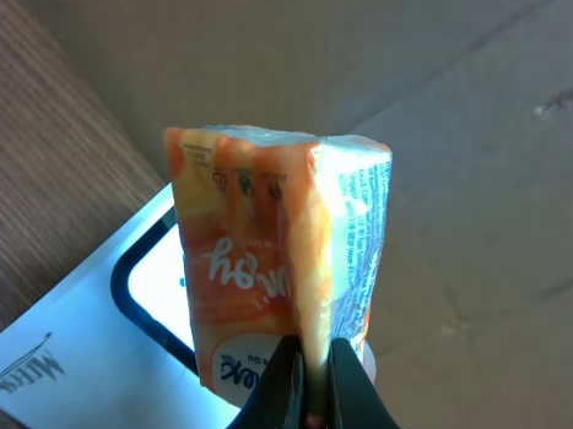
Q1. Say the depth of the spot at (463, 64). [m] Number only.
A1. 0.19

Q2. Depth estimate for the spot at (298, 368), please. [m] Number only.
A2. 0.08

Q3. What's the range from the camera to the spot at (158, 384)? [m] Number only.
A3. 0.15

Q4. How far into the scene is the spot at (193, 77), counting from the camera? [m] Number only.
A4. 0.25

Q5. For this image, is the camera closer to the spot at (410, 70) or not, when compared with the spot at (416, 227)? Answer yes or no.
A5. Yes.

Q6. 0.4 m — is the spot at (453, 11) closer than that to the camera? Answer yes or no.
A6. Yes.

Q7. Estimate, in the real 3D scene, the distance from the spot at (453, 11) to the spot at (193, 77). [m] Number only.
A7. 0.16

